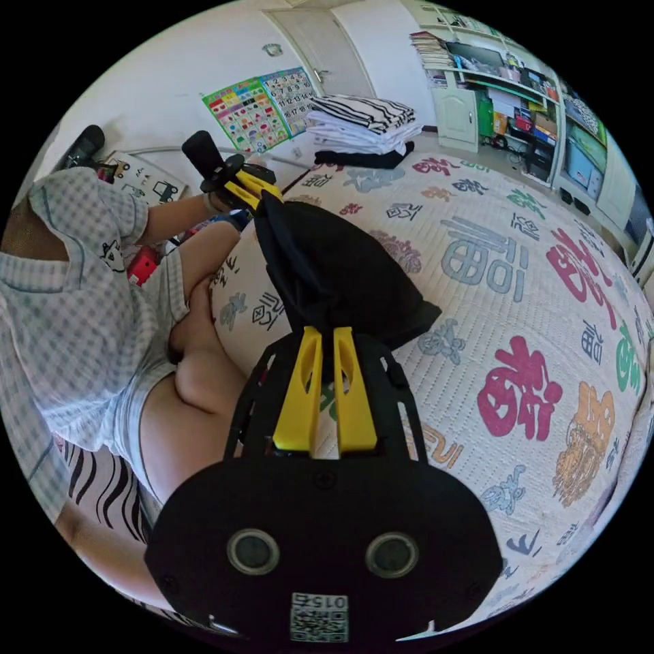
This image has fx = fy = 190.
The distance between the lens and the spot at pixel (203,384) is 8.8 inches.
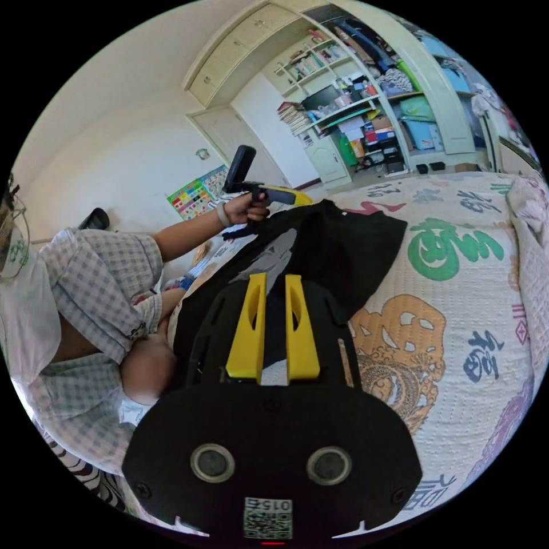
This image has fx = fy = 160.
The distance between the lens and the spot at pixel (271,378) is 7.3 inches.
